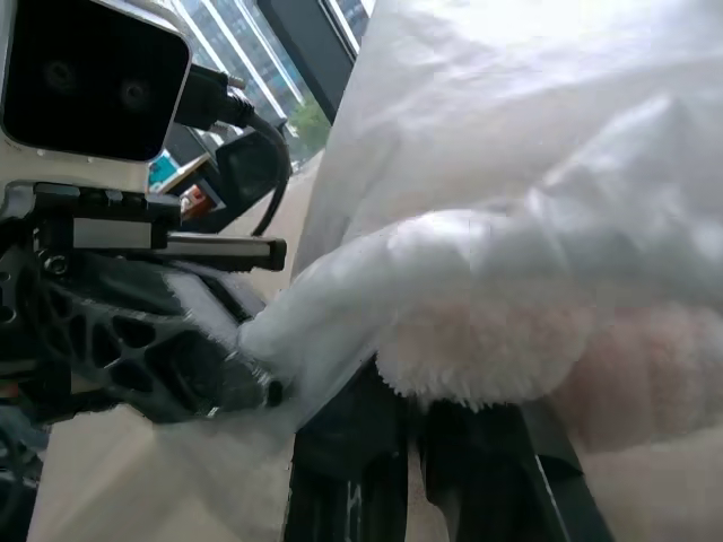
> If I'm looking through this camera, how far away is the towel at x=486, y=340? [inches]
2.4
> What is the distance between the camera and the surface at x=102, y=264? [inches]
4.2
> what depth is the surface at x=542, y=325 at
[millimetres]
64
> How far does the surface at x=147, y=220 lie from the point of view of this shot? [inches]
5.1
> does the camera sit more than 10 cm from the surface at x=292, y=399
no
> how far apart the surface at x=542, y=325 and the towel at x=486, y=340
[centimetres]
1.0
